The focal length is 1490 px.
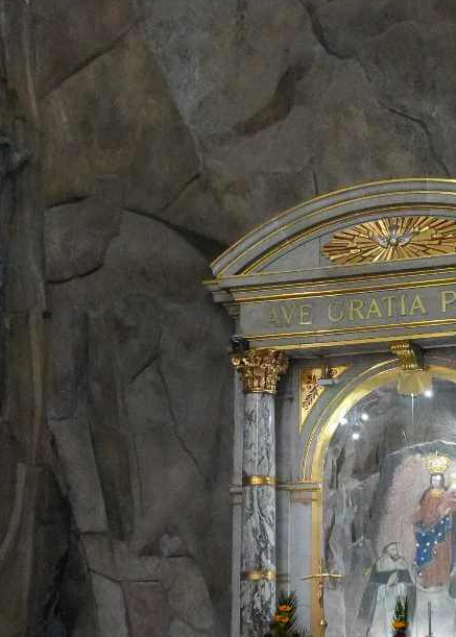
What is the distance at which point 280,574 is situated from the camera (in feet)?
45.8

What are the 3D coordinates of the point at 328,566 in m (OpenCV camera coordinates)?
(0.94, 2.34, 13.98)

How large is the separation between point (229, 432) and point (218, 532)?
101 centimetres

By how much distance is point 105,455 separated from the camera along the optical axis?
1521cm

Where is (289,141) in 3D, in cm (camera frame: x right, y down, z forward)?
(63, -181, 1524)

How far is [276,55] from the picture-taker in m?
15.4

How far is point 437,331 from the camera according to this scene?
44.9ft

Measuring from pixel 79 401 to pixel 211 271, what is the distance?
1.91 meters

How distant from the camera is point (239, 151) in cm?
1540

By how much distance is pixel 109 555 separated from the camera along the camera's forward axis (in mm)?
14967

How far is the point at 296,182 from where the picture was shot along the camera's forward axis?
15162 millimetres

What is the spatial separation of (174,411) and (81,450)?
3.37ft

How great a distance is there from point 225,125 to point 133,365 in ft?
8.72

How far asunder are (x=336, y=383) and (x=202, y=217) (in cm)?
241

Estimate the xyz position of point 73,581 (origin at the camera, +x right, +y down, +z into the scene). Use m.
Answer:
(-1.54, 2.63, 14.99)

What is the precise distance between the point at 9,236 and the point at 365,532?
457 cm

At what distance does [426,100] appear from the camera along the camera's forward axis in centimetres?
1470

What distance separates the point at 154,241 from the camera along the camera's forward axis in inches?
615
